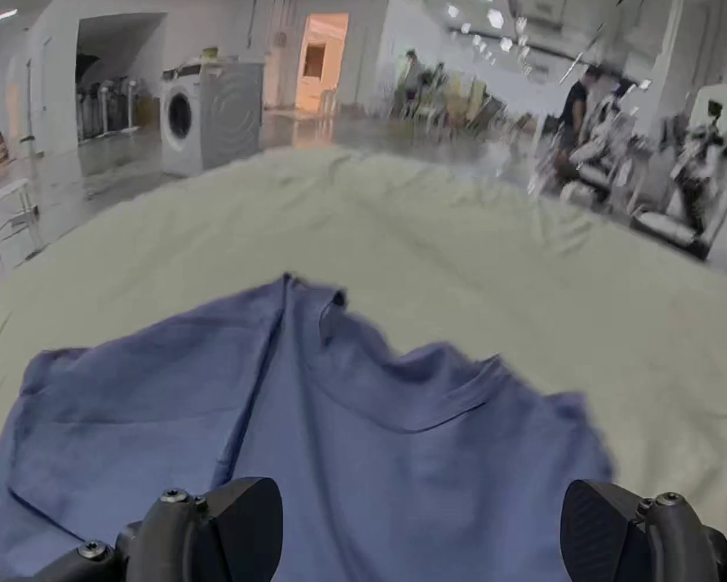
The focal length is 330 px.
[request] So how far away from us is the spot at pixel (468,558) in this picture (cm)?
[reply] Around 13.5 cm.
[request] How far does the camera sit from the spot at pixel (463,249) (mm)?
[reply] Around 435 mm.
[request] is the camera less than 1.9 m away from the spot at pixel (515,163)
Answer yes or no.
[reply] No.
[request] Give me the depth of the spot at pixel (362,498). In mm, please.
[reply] Around 167 mm.
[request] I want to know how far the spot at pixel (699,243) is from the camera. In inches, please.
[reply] Around 65.5 in.
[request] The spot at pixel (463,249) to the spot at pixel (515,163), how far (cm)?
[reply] Around 475.1 cm.
